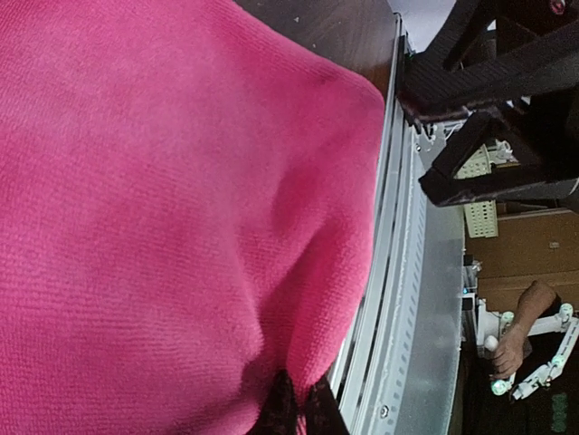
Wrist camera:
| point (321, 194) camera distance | 10.5 centimetres. |
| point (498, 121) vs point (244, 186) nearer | Point (244, 186). |
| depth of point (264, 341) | 9.1 centimetres. |
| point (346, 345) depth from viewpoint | 15.7 centimetres. |
